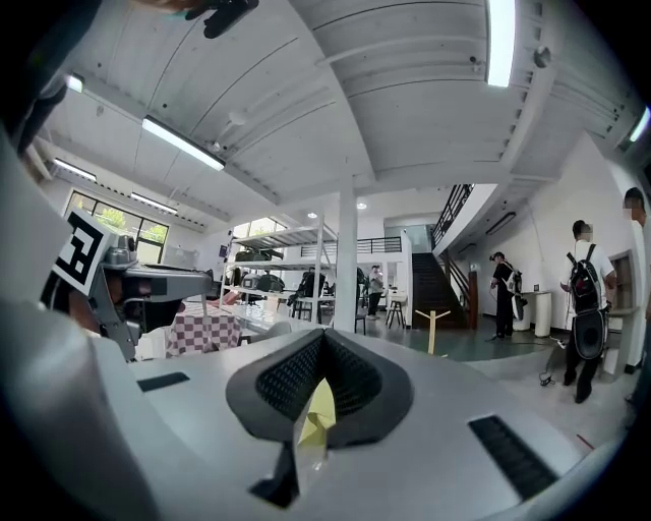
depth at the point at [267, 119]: 130 cm
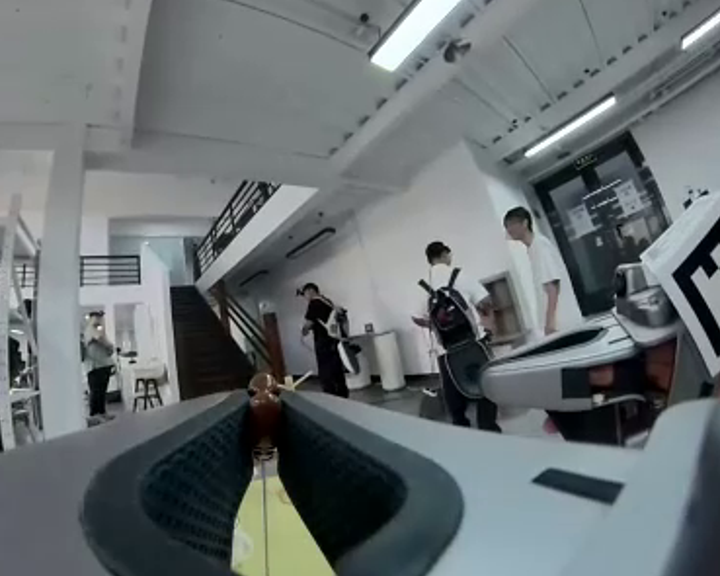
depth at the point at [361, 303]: 447 cm
